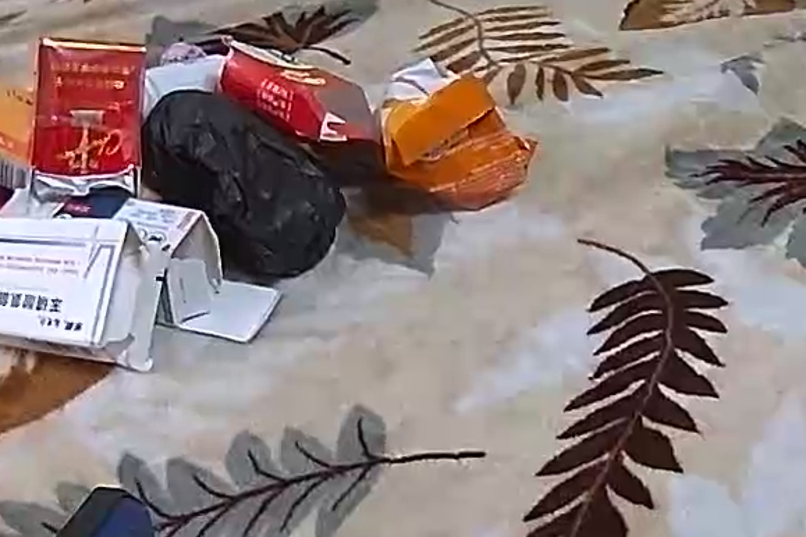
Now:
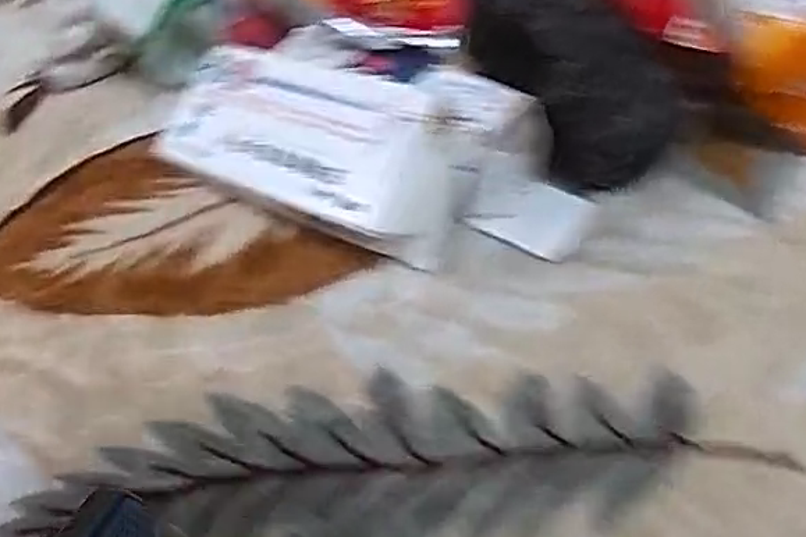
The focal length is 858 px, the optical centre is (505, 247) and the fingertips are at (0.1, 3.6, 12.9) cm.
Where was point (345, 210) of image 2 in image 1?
[69, 332]
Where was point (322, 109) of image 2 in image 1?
[39, 253]
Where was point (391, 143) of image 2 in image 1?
[97, 271]
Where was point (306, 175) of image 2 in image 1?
[35, 310]
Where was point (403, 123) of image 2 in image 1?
[104, 252]
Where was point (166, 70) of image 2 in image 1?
out of view
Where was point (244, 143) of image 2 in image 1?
out of view
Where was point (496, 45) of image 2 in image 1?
[168, 173]
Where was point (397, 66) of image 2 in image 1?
[95, 206]
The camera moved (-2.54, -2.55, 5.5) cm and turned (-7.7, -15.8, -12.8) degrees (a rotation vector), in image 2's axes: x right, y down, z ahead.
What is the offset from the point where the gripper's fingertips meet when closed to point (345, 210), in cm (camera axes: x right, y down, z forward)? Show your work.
Match in image 1: (69, 332)
Lens distortion: noticeable, but triangulation still works here
Without the rotation = (69, 332) rotated by (7.7, 15.8, 12.8) degrees = (339, 149)
Disparity in y = 149 - 210 = -61 px
Pixels from centre = 149 - 247 = -98 px
Depth = (focal length · move down - pixels from centre · move ahead) / disparity = (858 · (-2.55) - (-98) · 5.5) / (-61) = (-2187.9 - (-539)) / (-61) = -1648.9 / (-61) = 27.0 cm
Right of the camera = (x - centre x) · depth / focal length = (345 - 505) · 27.0 / 858 = -5.0 cm
Down from the camera = (y - centre y) · depth / focal length = (210 - 247) · 27.0 / 858 = -1.2 cm
Offset = (right, down, depth) - fingertips = (-5.0, -1.2, 27.0) - (0.1, 3.6, 12.9) = (-5.1, -4.8, 14.1) cm
Between the fingers? no
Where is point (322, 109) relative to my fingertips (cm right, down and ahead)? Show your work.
Match in image 1: (39, 253)
Lens distortion: too large to triangulate
Estimated depth ≈ 28.7 cm
Right of the camera ≈ -6.3 cm
Down from the camera ≈ -4.7 cm
Offset = (right, down, depth) - fingertips = (-6.3, -4.7, 28.7) - (0.1, 3.6, 12.9) = (-6.4, -8.3, 15.8) cm
Between the fingers? no
